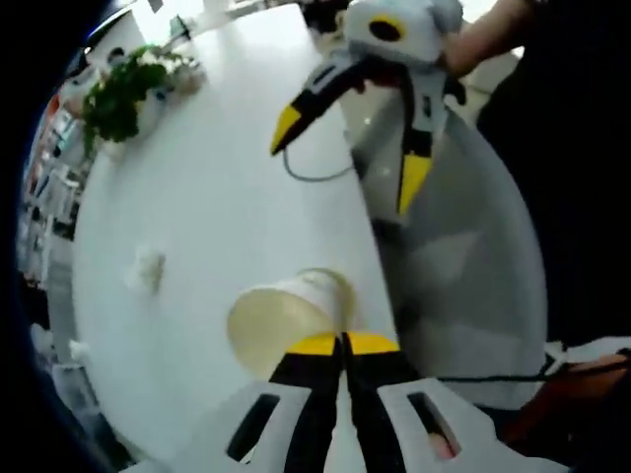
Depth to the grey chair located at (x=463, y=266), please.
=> Approx. 222 mm
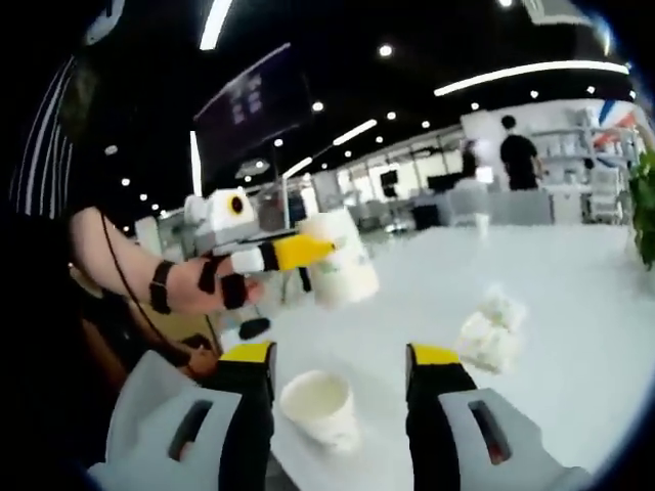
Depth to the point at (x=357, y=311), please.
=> Approx. 528 mm
